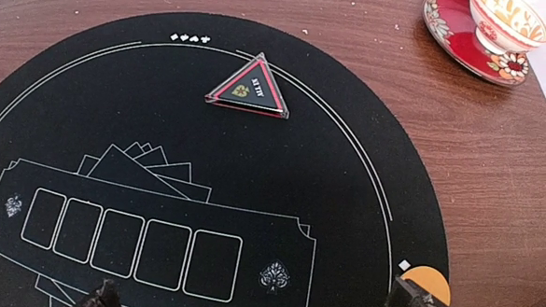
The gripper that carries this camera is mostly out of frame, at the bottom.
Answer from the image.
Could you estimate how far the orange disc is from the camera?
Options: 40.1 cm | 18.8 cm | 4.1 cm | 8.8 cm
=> 18.8 cm
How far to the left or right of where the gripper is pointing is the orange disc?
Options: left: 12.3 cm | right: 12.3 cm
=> right: 12.3 cm
